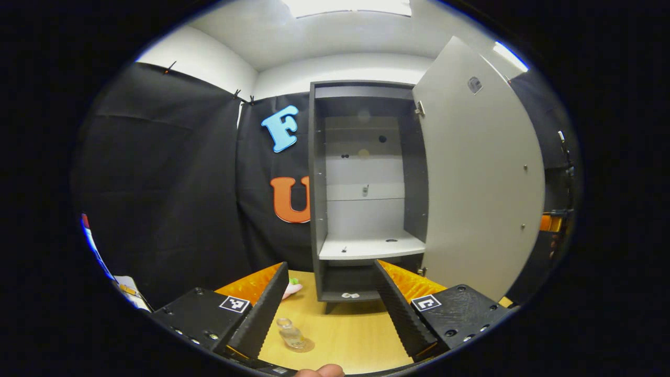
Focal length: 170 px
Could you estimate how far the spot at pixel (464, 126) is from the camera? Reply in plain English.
Approximately 9.3 inches.
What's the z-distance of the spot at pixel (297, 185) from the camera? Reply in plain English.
36.5 inches.
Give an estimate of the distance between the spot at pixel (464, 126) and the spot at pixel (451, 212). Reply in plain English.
It comes to 8.5 inches.
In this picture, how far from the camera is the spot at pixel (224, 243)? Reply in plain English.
It's roughly 31.2 inches from the lens.
